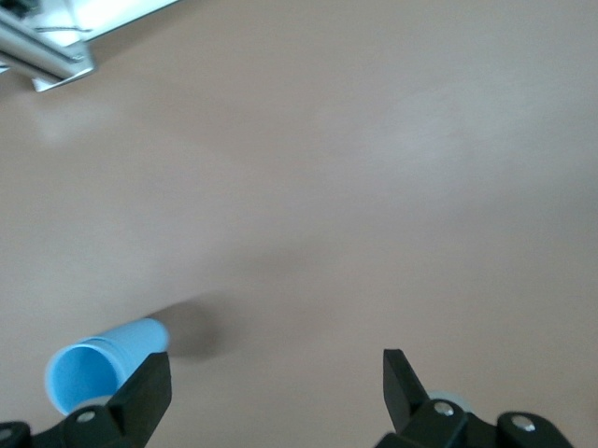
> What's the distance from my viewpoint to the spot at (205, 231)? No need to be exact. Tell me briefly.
47 centimeters or so.
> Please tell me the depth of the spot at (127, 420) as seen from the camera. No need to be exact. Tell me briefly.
About 11 centimeters from the camera.
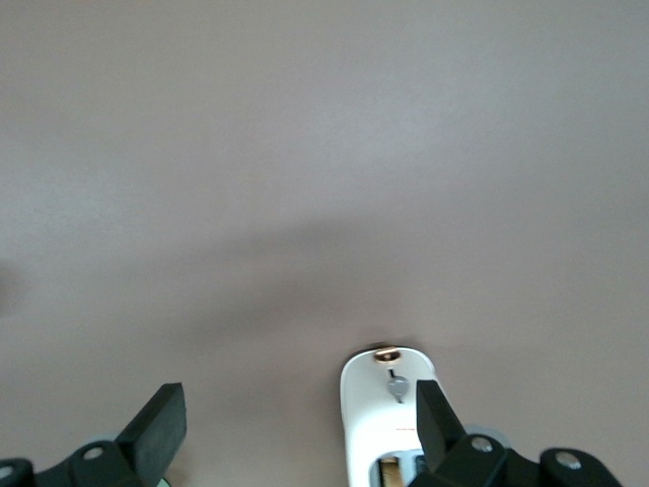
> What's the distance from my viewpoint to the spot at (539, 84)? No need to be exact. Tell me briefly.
51 centimeters or so.
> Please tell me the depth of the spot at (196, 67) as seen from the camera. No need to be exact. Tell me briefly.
About 52 centimeters from the camera.
